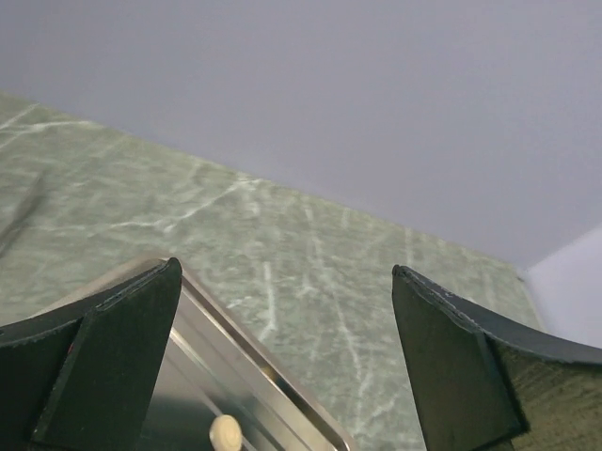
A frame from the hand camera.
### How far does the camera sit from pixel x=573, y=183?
684 millimetres

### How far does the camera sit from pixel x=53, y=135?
481 millimetres

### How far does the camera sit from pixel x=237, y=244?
520 millimetres

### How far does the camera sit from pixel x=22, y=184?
422 millimetres

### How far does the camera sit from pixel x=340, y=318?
529 millimetres

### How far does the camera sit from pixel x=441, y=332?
97 millimetres

